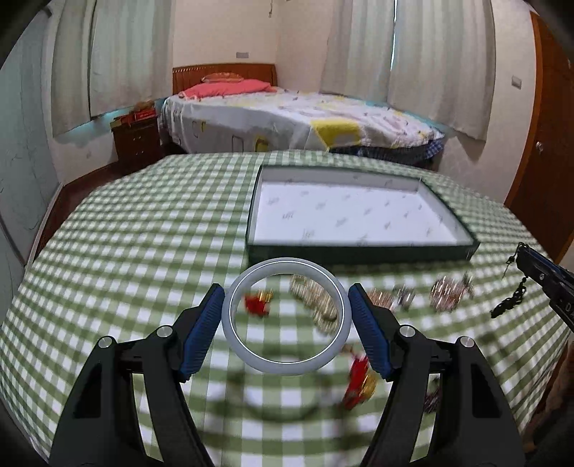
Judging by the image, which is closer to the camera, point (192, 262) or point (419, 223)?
point (192, 262)

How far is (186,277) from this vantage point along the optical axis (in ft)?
0.709

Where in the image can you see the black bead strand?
(509,305)

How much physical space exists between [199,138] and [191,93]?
0.921m

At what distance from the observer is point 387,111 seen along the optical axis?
1.341 meters

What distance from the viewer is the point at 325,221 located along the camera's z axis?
304mm

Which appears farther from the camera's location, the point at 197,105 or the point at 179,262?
the point at 197,105

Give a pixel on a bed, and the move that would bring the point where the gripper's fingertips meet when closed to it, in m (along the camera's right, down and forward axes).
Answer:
(287, 115), offset (0.001, -0.397, 0.491)

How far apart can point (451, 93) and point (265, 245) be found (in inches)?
70.14

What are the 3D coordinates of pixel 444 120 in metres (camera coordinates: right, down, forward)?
(1.176, -0.832, 1.189)

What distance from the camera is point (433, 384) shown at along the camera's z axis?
0.412 feet

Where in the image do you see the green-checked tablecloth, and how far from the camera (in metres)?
(126, 252), 0.235 metres

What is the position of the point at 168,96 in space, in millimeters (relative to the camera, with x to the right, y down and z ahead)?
(-1189, -1362, 1674)

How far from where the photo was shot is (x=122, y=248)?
0.783ft

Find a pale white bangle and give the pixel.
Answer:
[283,366]

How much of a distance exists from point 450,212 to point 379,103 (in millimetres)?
1721

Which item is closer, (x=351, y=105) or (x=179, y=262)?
(x=179, y=262)

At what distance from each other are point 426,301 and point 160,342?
0.245 metres

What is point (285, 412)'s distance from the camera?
121 millimetres

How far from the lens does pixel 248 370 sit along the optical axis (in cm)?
14.7

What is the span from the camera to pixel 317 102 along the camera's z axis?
1.126 metres
